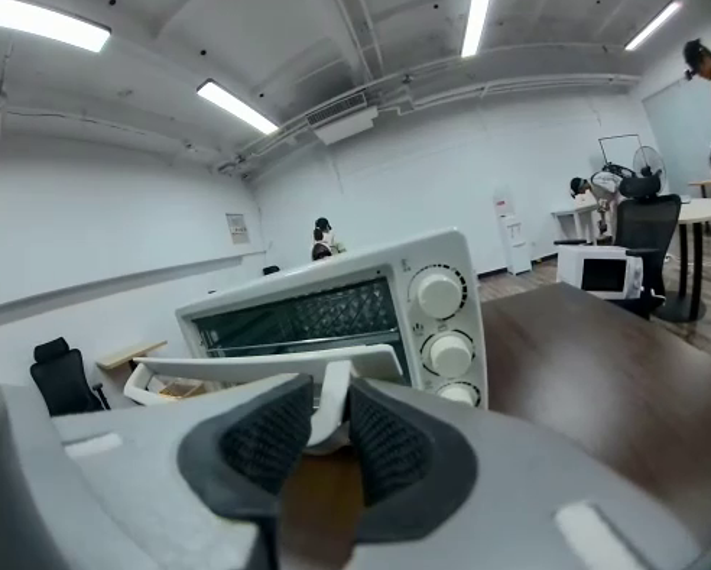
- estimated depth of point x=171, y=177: 220 cm
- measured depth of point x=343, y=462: 26 cm
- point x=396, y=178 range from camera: 323 cm
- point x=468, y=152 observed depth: 287 cm
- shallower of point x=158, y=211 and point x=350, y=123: Point x=158, y=211
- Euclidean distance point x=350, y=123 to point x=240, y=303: 351 cm
